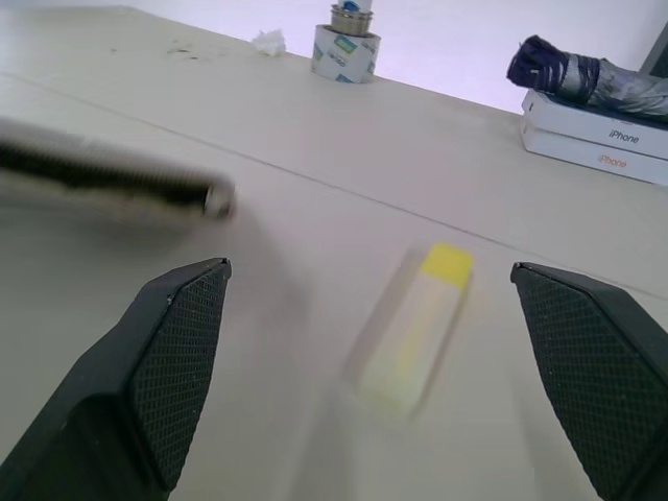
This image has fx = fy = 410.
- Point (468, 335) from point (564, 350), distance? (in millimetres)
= 120
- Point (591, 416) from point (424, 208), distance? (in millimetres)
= 247
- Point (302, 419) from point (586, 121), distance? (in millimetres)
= 461
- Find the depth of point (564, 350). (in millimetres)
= 80
